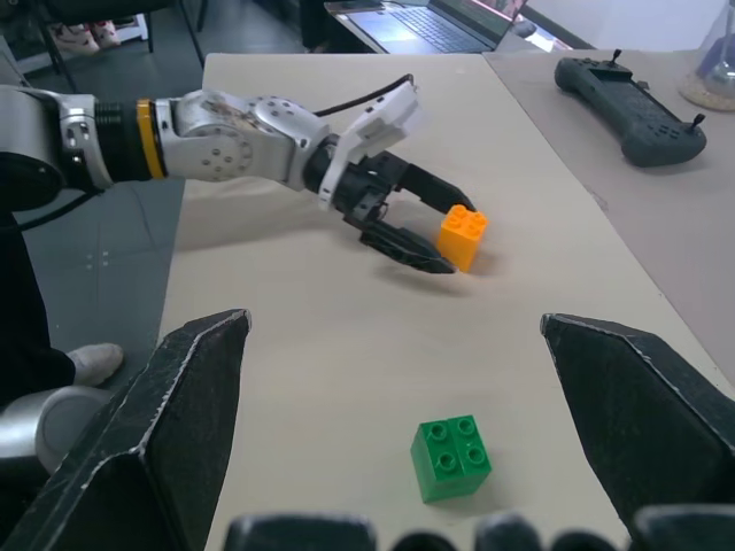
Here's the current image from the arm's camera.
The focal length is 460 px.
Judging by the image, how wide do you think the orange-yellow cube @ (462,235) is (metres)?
0.032 m
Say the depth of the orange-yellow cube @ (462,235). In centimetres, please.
34.7 cm
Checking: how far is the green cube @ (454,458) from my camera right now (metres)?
0.229 m
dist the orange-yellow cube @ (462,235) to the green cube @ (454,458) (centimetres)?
17.3 cm
